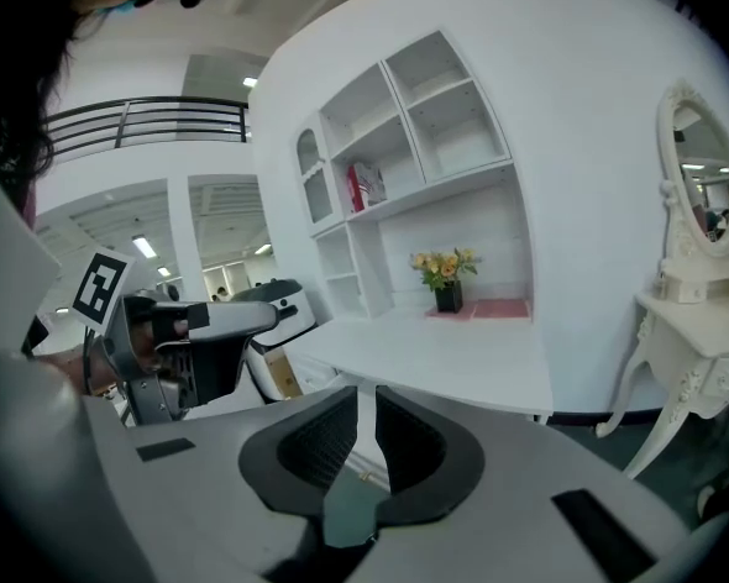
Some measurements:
Operator: Can you tell how far the point at 513,192 is from the camera?
A. 14.5cm
B. 28.8cm
C. 7.3cm
D. 57.0cm
Robot: D.
Operator: Distance from camera: which is greater, the point at 496,151 or the point at 286,134?
A. the point at 286,134
B. the point at 496,151
Robot: A.
Operator: Work out how far the point at 230,205 is from the camera's viewpoint.
A. 115.9cm
B. 237.0cm
C. 56.7cm
D. 484.5cm
Robot: B.
Operator: Give me the range from the camera to the point at 251,182.
A. 48.9cm
B. 186.5cm
C. 95.5cm
D. 25.0cm
Robot: B.
Operator: please estimate depth for the point at 459,298
A. 747.1cm
B. 345.2cm
C. 73.7cm
D. 159.5cm
Robot: C.
Operator: Has the point at 246,341 got more than 30cm of space between it and the camera?
A. No
B. Yes
Robot: A.
